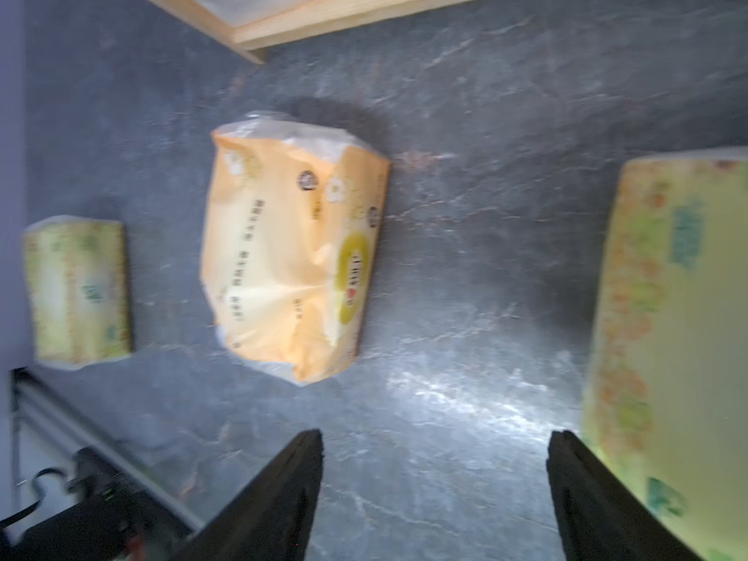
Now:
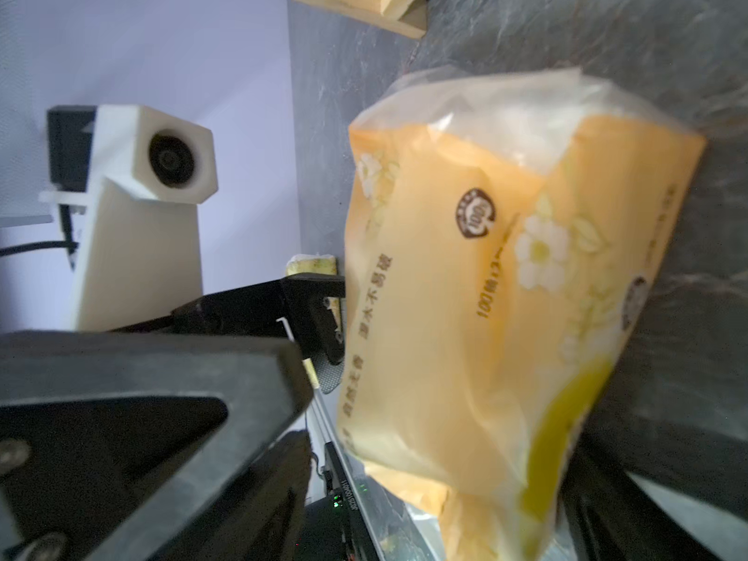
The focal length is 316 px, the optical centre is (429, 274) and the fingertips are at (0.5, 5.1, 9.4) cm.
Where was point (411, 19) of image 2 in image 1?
[257, 53]
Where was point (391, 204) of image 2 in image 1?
[259, 176]
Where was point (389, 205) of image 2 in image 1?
[257, 177]
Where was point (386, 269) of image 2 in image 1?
[261, 206]
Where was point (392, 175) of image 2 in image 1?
[257, 163]
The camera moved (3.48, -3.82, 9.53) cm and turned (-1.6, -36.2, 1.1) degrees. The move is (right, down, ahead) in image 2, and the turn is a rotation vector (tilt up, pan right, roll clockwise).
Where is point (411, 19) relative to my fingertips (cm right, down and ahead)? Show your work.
Match in image 1: (257, 53)
Lens distortion: small
Without the rotation = (257, 53) rotated by (1.6, 36.2, -1.1) degrees = (467, 68)
Disparity in x = 467 − 411 = 56 px
Pixels from centre = 467 − 429 = 38 px
Depth = (focal length × move right − pixels from centre × move ahead) / disparity = (316 × 3.48 − 38 × 9.53) / 56 = (1099.68 − 362.14) / 56 = 737.54 / 56 = 13.2 cm
Right of the camera ≈ -0.7 cm
Down from the camera ≈ -9.9 cm
Offset = (right, down, depth) − fingertips = (-0.7, -9.9, 13.2) − (0.5, 5.1, 9.4) = (-1.2, -15.0, 3.8) cm
Between the fingers? no
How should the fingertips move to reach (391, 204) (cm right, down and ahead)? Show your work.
Match in image 1: (259, 176)
Lens distortion: small
Without the rotation = (259, 176) rotated by (1.6, 36.2, -1.1) degrees = (471, 179)
Disparity in x = 471 − 391 = 80 px
Pixels from centre = 471 − 429 = 42 px
Depth = (focal length × move right − pixels from centre × move ahead) / disparity = (316 × 3.48 − 42 × 9.53) / 80 = (1099.68 − 400.26) / 80 = 699.42 / 80 = 8.7 cm
Right of the camera = (x − centre x) × depth / focal length = (391 − 429) × 8.7 / 316 = -1.0 cm
Down from the camera = (y − centre y) × depth / focal length = (204 − 274) × 8.7 / 316 = -1.9 cm
Offset = (right, down, depth) − fingertips = (-1.0, -1.9, 8.7) − (0.5, 5.1, 9.4) = (-1.5, -7.0, -0.7) cm
Between the fingers? no
